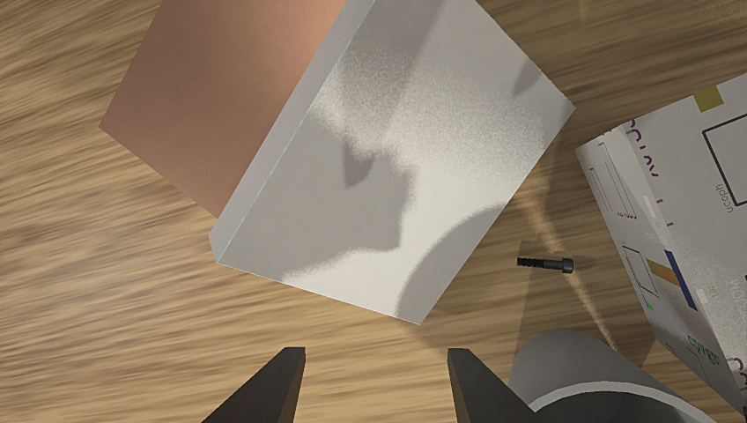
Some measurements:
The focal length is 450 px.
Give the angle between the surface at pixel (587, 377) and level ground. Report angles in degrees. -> roughly 83°
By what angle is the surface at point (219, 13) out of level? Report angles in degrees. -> roughly 0°
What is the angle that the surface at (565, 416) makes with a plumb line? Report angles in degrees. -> roughly 90°
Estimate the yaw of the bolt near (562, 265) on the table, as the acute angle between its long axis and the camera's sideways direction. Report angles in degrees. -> roughly 3°
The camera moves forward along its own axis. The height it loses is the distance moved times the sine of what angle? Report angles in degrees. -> roughly 75°
